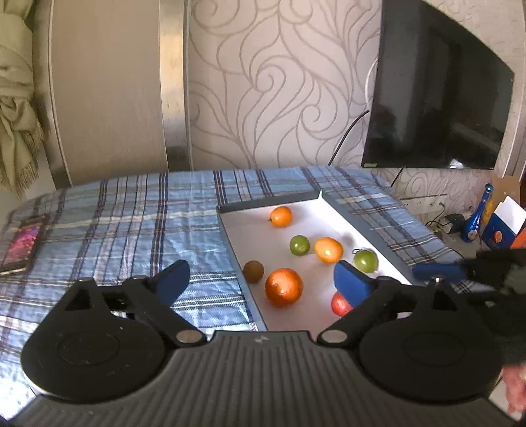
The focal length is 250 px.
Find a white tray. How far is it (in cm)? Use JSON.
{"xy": [252, 237], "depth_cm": 33.8}
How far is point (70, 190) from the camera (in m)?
0.40
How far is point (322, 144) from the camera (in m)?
0.66
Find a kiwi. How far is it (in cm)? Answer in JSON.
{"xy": [252, 270], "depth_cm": 26.4}
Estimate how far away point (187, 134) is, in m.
0.52
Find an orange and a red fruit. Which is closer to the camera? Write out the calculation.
Orange: at (329, 249), depth: about 29.1 cm
Red fruit: at (340, 307), depth: about 21.4 cm
Compare the depths: 21.4 < 29.1
Answer: red fruit
